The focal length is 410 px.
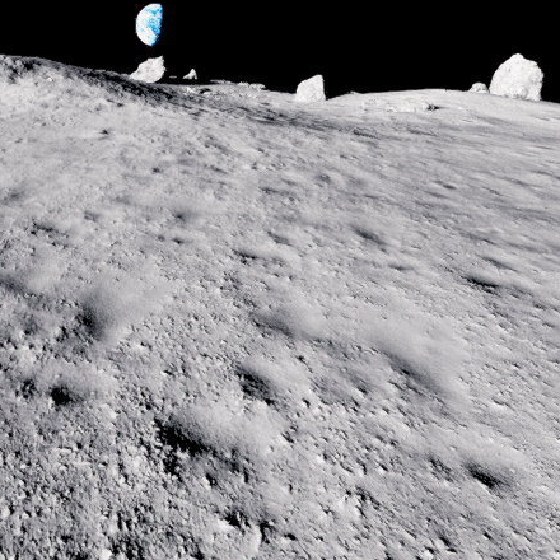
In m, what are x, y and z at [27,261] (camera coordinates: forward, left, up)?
(6.38, 4.23, 0.31)

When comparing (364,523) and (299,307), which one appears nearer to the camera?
(364,523)

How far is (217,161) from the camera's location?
13679 mm

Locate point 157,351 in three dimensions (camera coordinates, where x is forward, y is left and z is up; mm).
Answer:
(4918, 1517, -862)

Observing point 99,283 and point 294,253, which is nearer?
point 99,283

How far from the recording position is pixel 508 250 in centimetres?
884

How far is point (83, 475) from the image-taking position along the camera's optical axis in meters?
3.44

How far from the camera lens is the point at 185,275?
6.63 meters

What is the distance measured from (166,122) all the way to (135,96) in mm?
8519

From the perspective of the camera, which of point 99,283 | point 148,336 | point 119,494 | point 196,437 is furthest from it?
point 99,283

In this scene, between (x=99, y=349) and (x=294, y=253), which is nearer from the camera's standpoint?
(x=99, y=349)

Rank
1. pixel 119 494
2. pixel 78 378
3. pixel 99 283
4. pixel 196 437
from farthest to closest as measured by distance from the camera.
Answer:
pixel 99 283
pixel 78 378
pixel 196 437
pixel 119 494

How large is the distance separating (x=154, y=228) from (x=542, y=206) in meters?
10.2

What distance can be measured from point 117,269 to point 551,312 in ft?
22.6

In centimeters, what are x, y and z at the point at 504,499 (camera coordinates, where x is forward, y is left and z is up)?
(387, -188, -185)

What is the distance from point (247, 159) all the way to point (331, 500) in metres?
12.3

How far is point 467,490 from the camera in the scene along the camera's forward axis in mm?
3896

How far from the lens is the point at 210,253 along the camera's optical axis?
7439 mm

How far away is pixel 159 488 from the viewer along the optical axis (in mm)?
3466

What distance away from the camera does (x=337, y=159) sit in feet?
49.0

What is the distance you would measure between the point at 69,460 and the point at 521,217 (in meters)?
11.1

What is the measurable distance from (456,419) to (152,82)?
3833 centimetres

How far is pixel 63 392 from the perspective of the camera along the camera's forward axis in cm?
416
